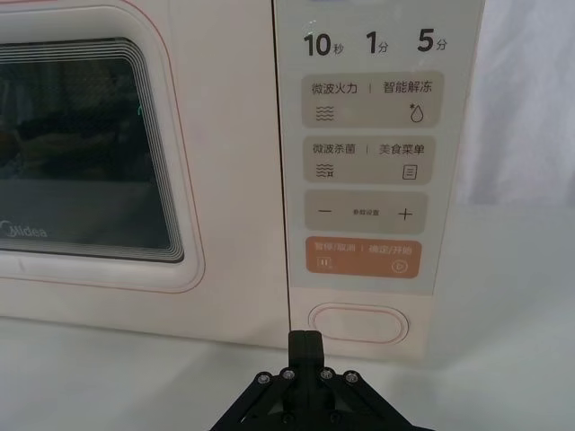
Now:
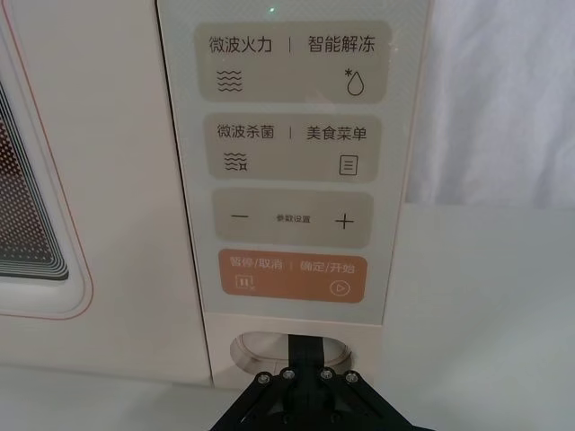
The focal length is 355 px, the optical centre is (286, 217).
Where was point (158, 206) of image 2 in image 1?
[262, 204]
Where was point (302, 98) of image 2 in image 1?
[377, 124]
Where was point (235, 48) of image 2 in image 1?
[330, 91]
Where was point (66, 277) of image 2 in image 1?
[181, 260]
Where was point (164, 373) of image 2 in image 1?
[251, 339]
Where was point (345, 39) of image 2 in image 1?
[410, 83]
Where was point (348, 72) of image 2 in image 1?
[412, 106]
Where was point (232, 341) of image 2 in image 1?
[310, 311]
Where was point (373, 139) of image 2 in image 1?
[429, 153]
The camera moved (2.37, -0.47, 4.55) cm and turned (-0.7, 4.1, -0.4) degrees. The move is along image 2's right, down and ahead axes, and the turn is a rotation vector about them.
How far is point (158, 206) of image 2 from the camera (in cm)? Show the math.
Same point in image 1: (262, 204)
Lens distortion: small
Without the rotation = (262, 204) rotated by (0.7, -4.1, 0.4) degrees = (236, 199)
Shift in x = 236 − 158 = 78 px
Pixels from centre = 236 − 286 = -50 px
Depth = (focal length × move right − pixels from centre × move ahead) ÷ shift = (355 × 2.37 − (-50) × 4.55) ÷ 78 = (841.35 − (-227.5)) ÷ 78 = 1068.85 ÷ 78 = 13.7 cm
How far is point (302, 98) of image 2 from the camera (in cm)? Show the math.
Same point in image 1: (377, 124)
Lens distortion: small
Without the rotation = (377, 124) rotated by (0.7, -4.1, 0.4) degrees = (351, 121)
Shift in x = 351 − 302 = 49 px
Pixels from centre = 351 − 286 = 65 px
Depth = (focal length × move right − pixels from centre × move ahead) ÷ shift = (355 × 2.37 − 65 × 4.55) ÷ 49 = (841.35 − 295.75) ÷ 49 = 545.6 ÷ 49 = 11.1 cm
